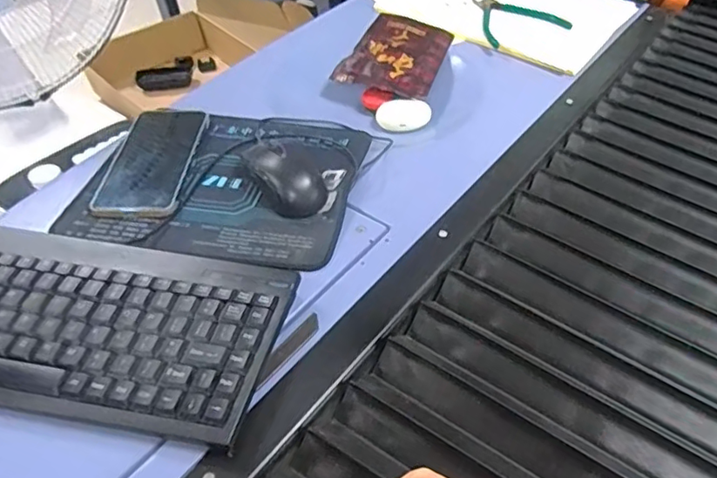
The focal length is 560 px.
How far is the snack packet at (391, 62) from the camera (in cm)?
71.7
